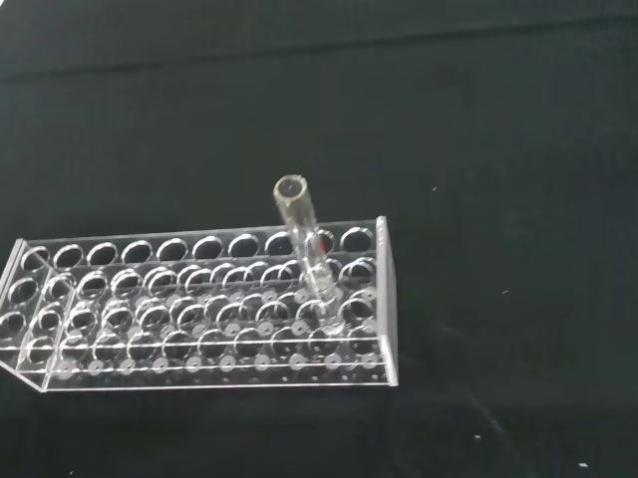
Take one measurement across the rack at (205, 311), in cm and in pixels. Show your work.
Actual span ≈ 10.5 cm
Edge pixels: (197, 231), (199, 387)
Span in pixels = √((199 − 197)² + (387 − 231)²) = 156 px
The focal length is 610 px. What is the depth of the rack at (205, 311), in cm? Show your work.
Depth = focal length × actual span ÷ span in pixels = 610 × 10.5 ÷ 156 = 41.1 cm
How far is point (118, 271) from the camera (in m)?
0.387
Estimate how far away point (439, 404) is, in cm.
36.9
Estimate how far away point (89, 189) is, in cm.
52.4
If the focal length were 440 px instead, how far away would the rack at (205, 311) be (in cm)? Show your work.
Depth = focal length × actual span ÷ span in pixels = 440 × 10.5 ÷ 156 = 29.6 cm
